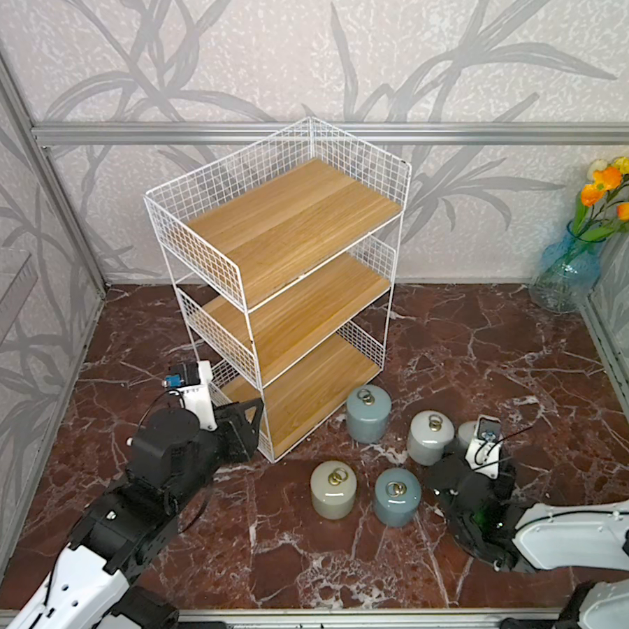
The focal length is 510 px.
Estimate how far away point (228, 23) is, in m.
0.84
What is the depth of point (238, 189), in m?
0.78
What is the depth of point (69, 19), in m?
0.83
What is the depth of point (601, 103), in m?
0.95
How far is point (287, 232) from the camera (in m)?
0.72
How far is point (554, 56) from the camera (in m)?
0.88
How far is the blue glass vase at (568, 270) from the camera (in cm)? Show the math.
Physical span ~ 19.9 cm
Edges: (548, 310), (588, 230)
Apparent span = sqrt((588 - 548)**2 + (310 - 230)**2) = 89 px
Depth = focal length * physical span / apparent span = 510 * 19.9 / 89 = 114.0 cm
